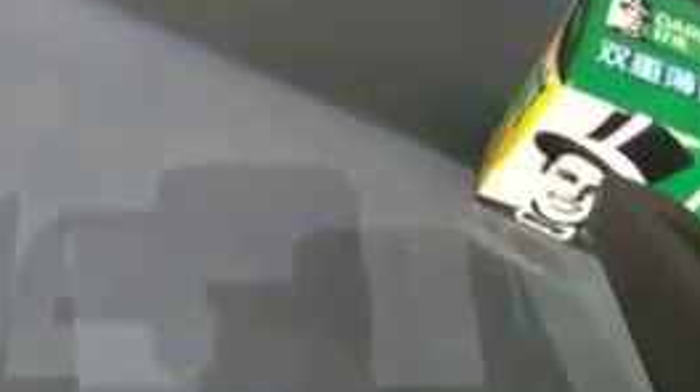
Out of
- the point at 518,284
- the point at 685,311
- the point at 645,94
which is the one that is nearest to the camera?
the point at 685,311

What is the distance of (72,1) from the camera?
0.205 meters

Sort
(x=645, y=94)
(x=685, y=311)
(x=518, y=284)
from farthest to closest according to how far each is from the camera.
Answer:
(x=518, y=284) → (x=645, y=94) → (x=685, y=311)

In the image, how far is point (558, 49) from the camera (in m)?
0.176

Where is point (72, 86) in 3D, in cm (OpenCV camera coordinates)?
(-6.5, -2.6, 19.6)

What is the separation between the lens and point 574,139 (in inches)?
6.96

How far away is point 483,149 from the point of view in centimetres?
21.3

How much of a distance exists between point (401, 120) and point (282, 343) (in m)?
0.063

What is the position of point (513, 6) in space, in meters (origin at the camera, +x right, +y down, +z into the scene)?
(0.040, -0.049, 0.234)

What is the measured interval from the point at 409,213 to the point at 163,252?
57mm

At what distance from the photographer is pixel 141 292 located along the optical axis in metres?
0.181

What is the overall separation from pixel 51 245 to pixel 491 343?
0.320ft

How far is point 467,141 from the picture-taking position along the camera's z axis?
213 mm

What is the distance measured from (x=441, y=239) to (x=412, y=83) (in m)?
0.041

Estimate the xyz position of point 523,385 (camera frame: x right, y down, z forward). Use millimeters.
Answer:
(36, 40, 191)

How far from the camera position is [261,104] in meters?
0.205

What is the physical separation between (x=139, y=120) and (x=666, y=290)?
124 mm

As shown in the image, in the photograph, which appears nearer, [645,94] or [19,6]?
[645,94]

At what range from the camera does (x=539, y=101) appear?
176mm

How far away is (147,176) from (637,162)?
0.330ft

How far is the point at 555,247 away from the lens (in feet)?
0.674
